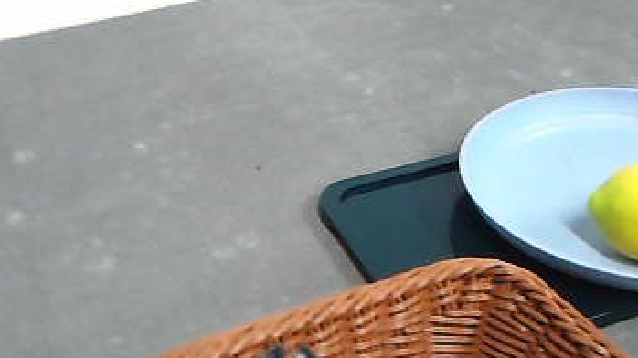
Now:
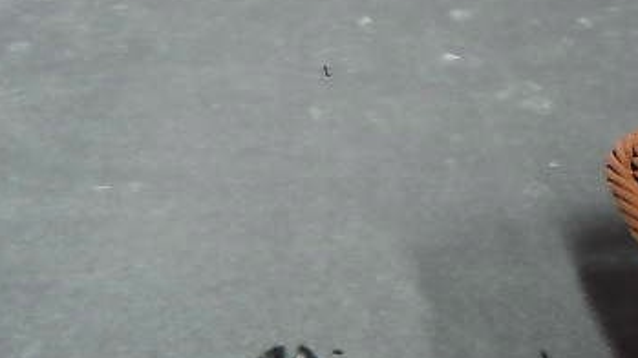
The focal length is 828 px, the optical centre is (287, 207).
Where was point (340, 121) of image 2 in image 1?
out of view
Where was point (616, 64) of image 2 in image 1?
[168, 199]
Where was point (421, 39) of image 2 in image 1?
out of view
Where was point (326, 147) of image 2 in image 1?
out of view
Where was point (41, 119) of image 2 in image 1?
out of view
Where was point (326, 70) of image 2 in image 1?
out of view
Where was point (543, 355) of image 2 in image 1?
out of view
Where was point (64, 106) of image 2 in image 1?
out of view
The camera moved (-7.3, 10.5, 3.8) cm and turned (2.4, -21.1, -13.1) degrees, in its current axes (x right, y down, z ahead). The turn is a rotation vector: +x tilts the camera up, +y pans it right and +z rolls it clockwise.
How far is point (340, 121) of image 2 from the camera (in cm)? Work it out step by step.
Match in image 1: out of view, so can't triangulate
Depth by eye ≈ 44.9 cm
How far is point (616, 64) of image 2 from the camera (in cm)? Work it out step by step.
Match in image 1: (168, 199)
Lens distortion: small
With the camera's turn undone = (168, 199) rotated by (-2.4, 21.1, 13.1) degrees = (475, 242)
Parallax in y = 242 − 64 = 178 px
Pixels from centre = 242 − 207 = 35 px
Depth = (focal length × move down − pixels from centre × move ahead) ÷ parallax = (828 × 10.5 − 35 × 3.8) ÷ 178 = (8694 − 133) ÷ 178 = 8561 ÷ 178 = 48.1 cm
